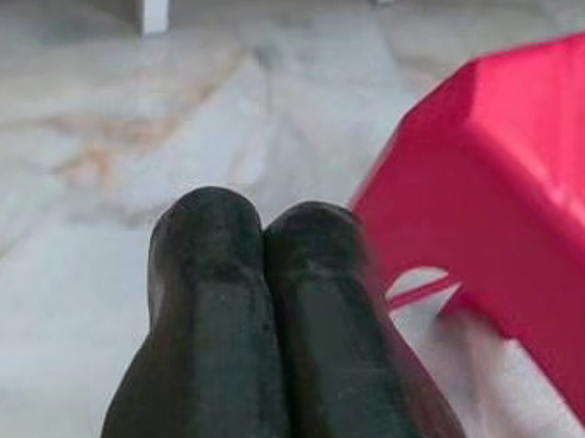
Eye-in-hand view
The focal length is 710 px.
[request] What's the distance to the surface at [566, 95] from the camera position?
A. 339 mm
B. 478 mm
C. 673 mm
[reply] A
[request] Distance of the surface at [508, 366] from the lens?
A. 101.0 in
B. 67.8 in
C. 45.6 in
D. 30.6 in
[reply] D
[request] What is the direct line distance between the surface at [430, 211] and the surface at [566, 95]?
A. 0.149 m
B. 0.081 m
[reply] B
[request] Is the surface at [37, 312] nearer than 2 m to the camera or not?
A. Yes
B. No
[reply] A
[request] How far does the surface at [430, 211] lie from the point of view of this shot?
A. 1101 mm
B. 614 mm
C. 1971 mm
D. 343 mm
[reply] D
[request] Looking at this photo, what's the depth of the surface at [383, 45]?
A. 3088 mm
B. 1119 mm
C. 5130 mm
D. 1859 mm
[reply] B
